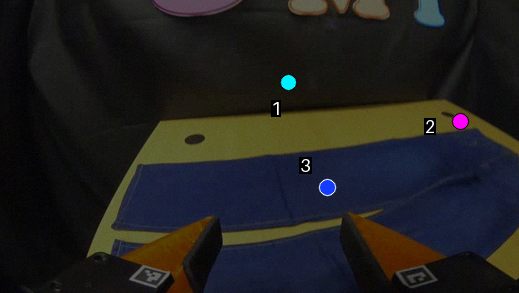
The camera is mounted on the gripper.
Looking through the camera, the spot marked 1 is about twenty-five inches away.
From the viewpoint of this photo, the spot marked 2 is twenty-one inches away.
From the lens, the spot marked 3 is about sixteen inches away.
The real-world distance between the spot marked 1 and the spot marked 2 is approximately twenty-three inches.
